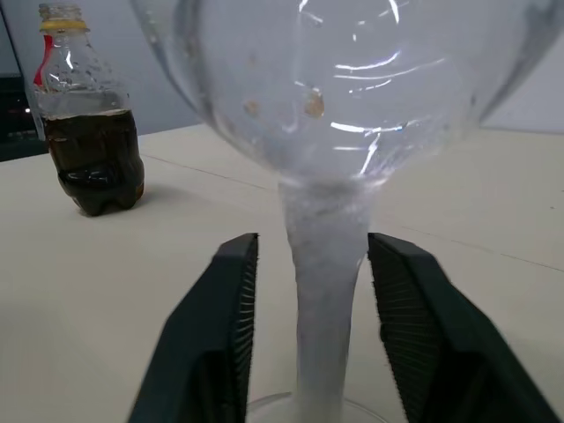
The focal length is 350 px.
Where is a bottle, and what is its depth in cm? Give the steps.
Pixel: (83, 101)
Edges: (40, 116), (128, 97)
Apparent span = sqrt((128 - 40)**2 + (116 - 97)**2) = 90 px
Real span ~ 6.8 cm
Distance = focal length * real span / apparent span = 350 * 6.8 / 90 = 26.4 cm
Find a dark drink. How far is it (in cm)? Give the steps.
Pixel: (92, 147)
Edges: (87, 116), (105, 206)
Apparent span = sqrt((105 - 87)**2 + (206 - 116)**2) = 92 px
Real span ~ 7.4 cm
Distance = focal length * real span / apparent span = 350 * 7.4 / 92 = 28.2 cm
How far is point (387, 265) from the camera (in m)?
0.084
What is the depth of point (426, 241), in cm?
21.0
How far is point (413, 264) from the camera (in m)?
0.074
